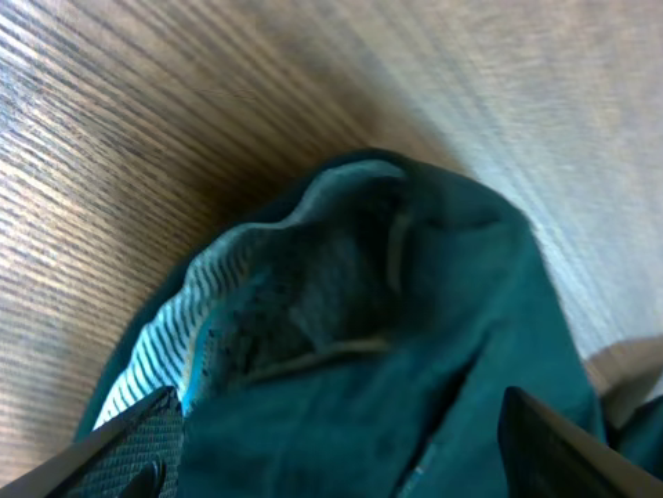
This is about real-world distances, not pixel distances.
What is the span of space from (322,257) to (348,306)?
0.017m

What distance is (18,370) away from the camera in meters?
0.103

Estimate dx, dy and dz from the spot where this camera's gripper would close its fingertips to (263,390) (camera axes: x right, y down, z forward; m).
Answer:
(-0.021, 0.004, 0.027)

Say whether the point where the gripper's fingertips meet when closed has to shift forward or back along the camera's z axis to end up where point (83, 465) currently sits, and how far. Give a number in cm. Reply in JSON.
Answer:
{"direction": "back", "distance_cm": 3.2}

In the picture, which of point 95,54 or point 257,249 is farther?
point 257,249

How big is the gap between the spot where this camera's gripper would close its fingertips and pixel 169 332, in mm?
44

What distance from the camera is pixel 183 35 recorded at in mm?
85

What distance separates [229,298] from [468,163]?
0.266ft

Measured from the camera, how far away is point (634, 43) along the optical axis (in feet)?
0.468

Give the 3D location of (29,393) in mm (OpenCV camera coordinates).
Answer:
(-71, 34, 107)

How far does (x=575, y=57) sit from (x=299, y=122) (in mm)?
92

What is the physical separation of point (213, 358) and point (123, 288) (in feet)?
0.090

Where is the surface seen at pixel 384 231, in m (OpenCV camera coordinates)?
(0.014, -0.005, 0.117)

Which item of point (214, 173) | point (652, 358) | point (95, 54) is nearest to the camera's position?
point (95, 54)

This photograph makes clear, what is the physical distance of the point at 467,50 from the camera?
11.5cm

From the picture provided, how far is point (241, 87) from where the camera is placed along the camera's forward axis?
9.5cm

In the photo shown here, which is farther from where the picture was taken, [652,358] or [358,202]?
[652,358]

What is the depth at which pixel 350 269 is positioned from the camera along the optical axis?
0.118m

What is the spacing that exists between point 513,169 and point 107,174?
0.391 feet

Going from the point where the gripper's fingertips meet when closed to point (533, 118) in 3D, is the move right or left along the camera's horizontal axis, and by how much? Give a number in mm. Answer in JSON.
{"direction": "right", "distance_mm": 62}

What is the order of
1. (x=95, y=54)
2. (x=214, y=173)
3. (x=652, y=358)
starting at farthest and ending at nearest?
(x=652, y=358), (x=214, y=173), (x=95, y=54)

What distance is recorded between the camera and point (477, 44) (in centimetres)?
11.6

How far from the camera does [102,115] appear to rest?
8.6 centimetres

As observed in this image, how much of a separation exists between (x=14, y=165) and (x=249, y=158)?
1.75 inches

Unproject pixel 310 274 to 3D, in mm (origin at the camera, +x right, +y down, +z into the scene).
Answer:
(-5, 6, 115)

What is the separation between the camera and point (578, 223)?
0.181 m

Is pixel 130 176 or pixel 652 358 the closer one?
pixel 130 176
